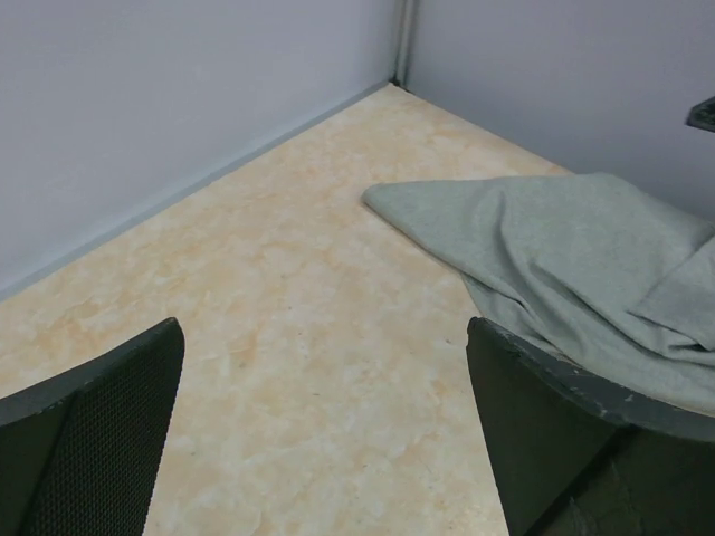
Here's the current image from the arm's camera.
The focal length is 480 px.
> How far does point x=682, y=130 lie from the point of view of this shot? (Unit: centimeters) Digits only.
68
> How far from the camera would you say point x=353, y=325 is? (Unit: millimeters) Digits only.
543
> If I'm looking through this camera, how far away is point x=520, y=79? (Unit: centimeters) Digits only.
79
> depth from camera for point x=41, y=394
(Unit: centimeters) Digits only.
8
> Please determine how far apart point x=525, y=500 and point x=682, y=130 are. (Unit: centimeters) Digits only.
74
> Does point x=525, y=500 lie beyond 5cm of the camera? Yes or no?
yes
